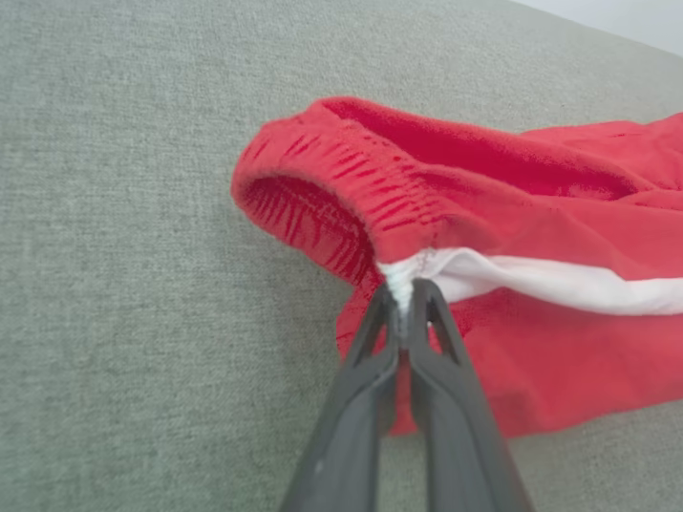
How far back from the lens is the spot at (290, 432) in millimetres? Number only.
135
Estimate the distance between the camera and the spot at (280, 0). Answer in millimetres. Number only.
266
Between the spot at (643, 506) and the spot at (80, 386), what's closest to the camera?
spot at (80, 386)
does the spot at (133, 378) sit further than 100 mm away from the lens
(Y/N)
Y.
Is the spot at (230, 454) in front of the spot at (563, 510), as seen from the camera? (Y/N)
Y.
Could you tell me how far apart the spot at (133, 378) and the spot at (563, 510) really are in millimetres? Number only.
146
